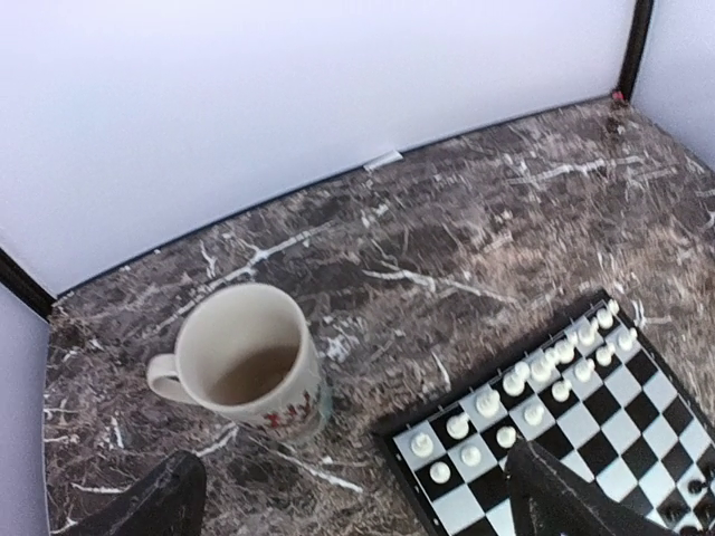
The photo places the spot at (x=108, y=280) at a depth of 19.2 inches.
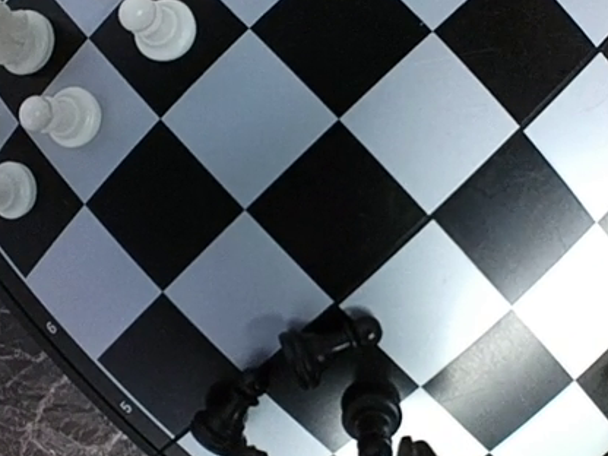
The photo places the spot at (x=399, y=44) at a depth of 4.4 inches.
